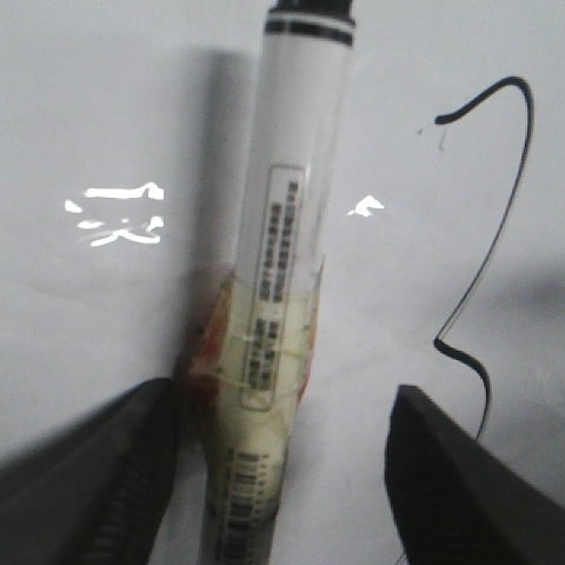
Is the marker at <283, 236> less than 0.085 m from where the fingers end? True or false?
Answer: True
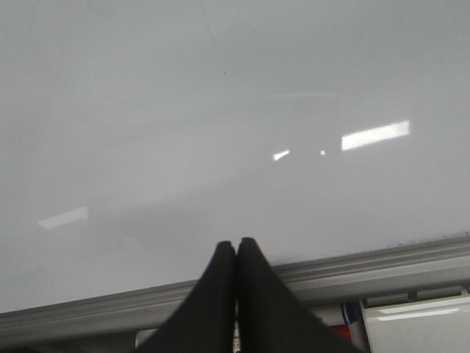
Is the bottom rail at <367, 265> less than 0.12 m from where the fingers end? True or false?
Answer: True
